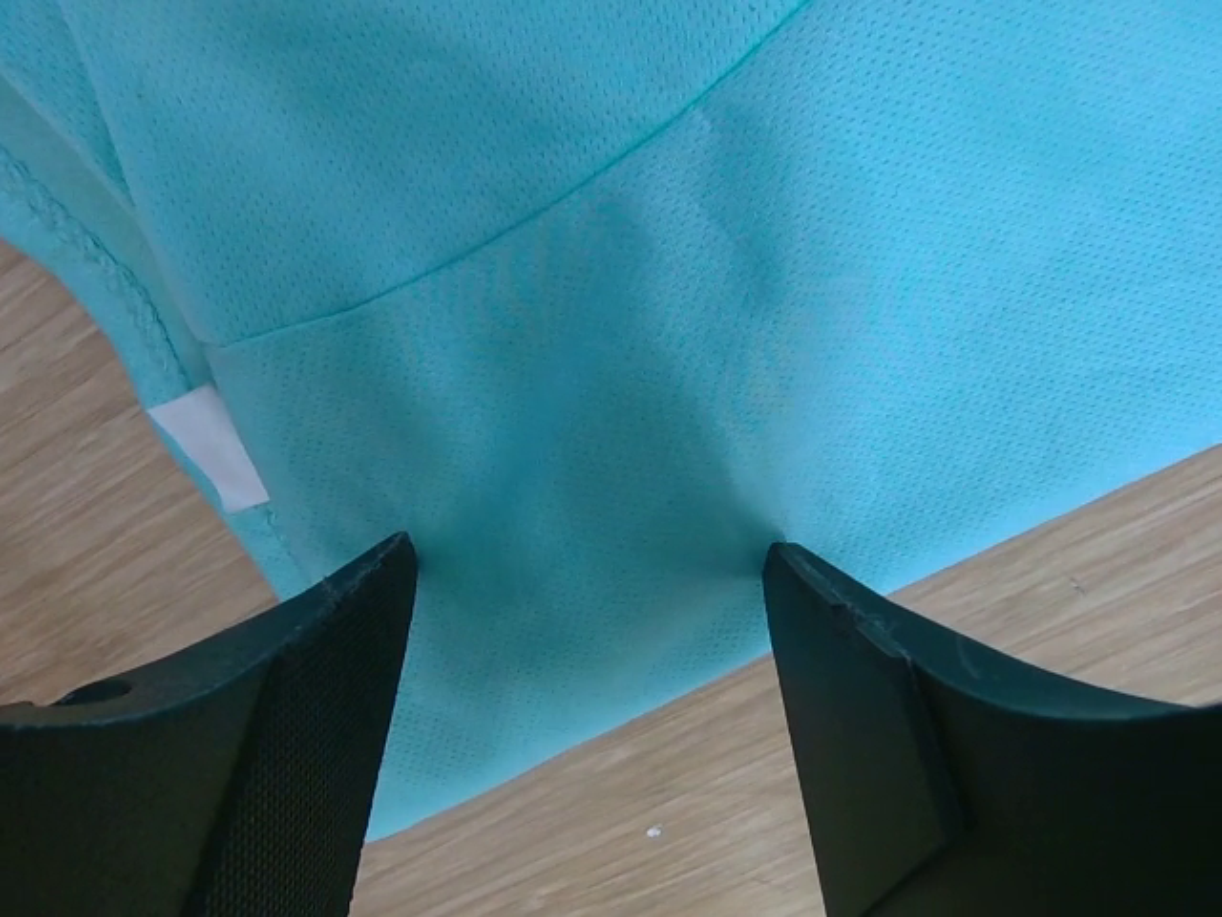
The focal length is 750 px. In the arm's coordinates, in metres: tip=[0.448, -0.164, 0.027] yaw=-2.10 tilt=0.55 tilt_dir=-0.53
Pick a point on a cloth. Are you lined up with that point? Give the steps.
Cloth: pixel (604, 297)
Spot straight below the gripper: (596, 554)
Gap right in the picture ≈ 0.002 m
Gap up in the picture ≈ 0.051 m
Picture right, in the arm's axes = (cos(yaw), sin(yaw)) = (cos(-2.10), sin(-2.10)) = (-0.505, -0.863)
Picture up, in the arm's axes = (-sin(yaw), cos(yaw)) = (0.863, -0.505)
Move = gap right × picture right + gap up × picture up = 0.002 × (-0.505, -0.863) + 0.051 × (0.863, -0.505) = (0.043, -0.027) m
New position = tip + move = (0.448, -0.164) + (0.043, -0.027) = (0.491, -0.191) m
Length of the move = √(0.043² + (-0.027)²) = 0.051 m
Lined up (within 0.02 m)? 0.051 ≥ 0.02, so no
